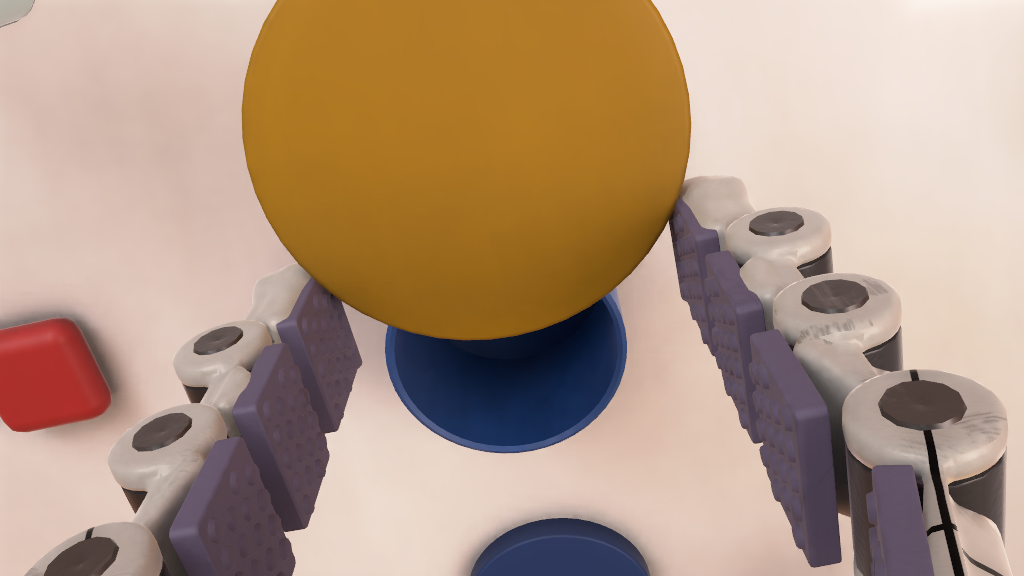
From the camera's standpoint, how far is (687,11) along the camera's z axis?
261 millimetres

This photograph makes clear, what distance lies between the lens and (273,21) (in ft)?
0.446

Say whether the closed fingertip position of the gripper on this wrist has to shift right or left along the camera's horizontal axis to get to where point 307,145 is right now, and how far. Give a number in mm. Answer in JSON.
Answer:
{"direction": "left", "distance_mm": 32}

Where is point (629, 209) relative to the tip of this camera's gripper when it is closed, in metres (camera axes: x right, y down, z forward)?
(0.020, -0.019, 0.000)

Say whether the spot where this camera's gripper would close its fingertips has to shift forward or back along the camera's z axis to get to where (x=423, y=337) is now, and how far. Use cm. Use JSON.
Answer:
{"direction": "forward", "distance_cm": 13.9}

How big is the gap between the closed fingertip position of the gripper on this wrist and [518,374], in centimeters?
14.9

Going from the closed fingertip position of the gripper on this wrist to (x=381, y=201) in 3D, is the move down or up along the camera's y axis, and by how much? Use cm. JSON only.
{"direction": "up", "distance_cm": 2.0}

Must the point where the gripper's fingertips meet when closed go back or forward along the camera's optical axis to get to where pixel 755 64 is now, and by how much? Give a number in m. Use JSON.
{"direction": "forward", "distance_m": 0.118}

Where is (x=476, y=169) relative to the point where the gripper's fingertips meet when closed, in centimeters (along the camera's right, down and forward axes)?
(-0.5, -2.5, -0.3)

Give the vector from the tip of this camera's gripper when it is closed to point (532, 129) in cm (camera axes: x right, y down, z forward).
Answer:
(0.4, -3.1, -0.6)

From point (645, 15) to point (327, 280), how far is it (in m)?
0.068

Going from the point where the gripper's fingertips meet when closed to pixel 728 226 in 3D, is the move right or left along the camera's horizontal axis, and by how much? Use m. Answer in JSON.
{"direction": "right", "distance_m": 0.034}

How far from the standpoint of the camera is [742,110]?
0.274 m

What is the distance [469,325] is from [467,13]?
0.053m

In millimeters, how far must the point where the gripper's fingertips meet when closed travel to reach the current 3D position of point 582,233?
20

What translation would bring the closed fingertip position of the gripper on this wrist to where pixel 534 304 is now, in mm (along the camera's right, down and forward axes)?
(5, -3, 8)

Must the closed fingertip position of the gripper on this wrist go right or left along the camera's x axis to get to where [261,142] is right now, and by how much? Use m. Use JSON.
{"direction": "left", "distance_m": 0.039}

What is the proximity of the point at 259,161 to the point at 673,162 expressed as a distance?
6.7cm

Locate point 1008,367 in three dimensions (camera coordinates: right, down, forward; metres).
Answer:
(0.172, 0.028, 0.313)

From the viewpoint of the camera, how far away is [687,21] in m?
0.262
